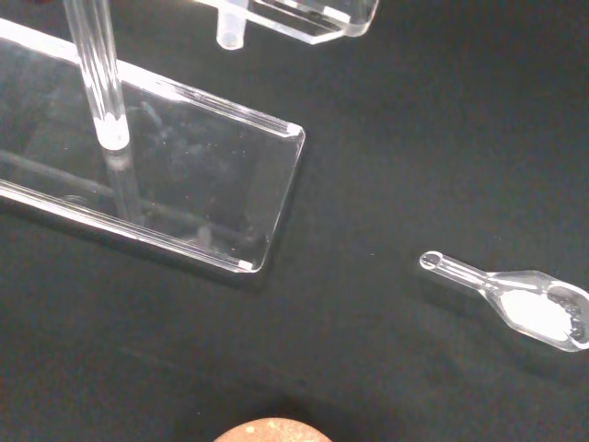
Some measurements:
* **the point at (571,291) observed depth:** 320 millimetres
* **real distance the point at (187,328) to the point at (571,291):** 214 millimetres
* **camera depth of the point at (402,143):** 354 millimetres
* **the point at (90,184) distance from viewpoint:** 303 millimetres
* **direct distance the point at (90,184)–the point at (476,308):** 225 millimetres
